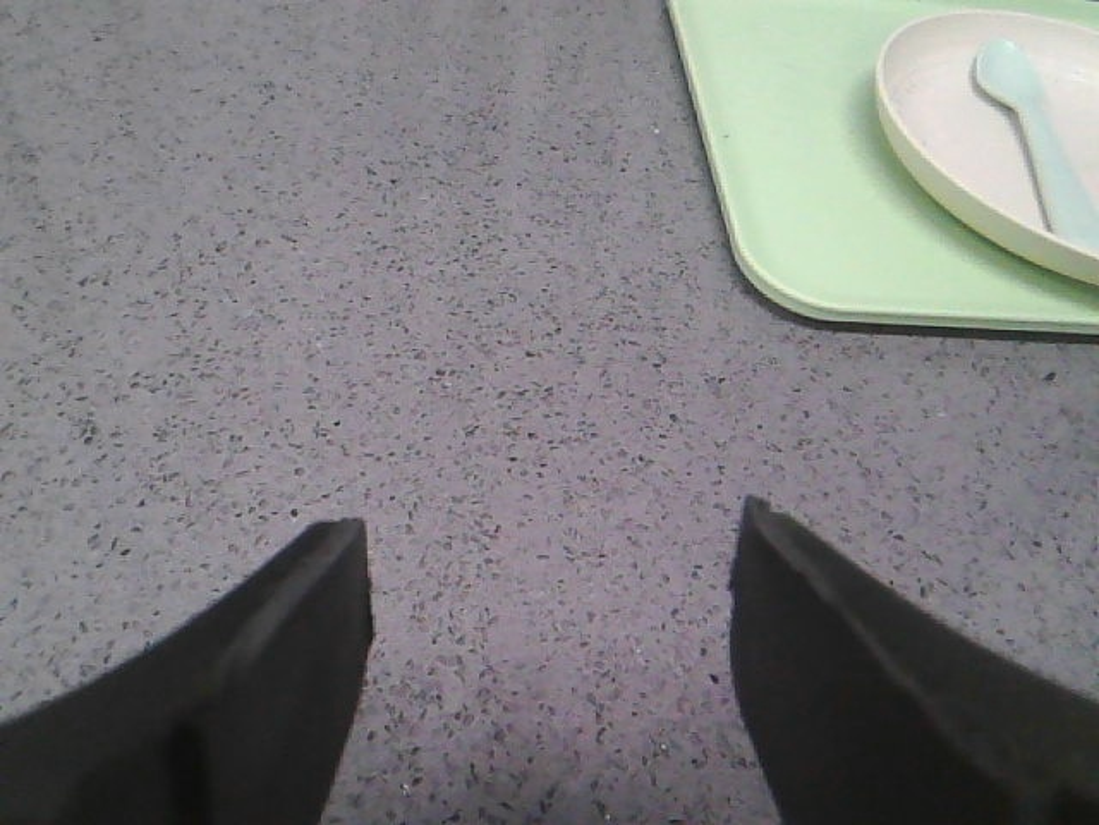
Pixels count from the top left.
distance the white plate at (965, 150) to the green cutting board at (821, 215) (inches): 3.8
